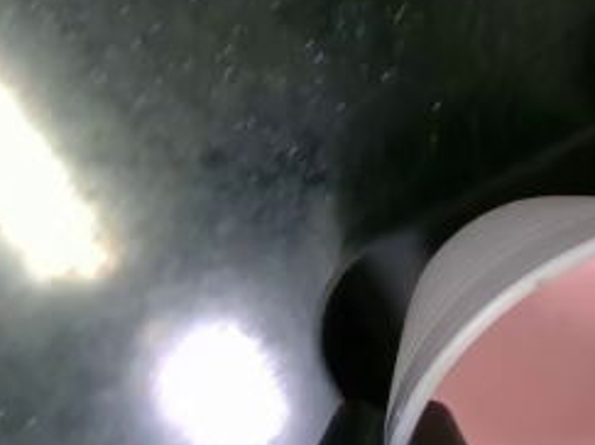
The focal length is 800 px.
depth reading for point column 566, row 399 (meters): 0.16
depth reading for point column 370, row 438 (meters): 0.09
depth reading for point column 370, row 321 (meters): 0.20
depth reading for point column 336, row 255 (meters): 0.19
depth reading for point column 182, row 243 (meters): 0.19
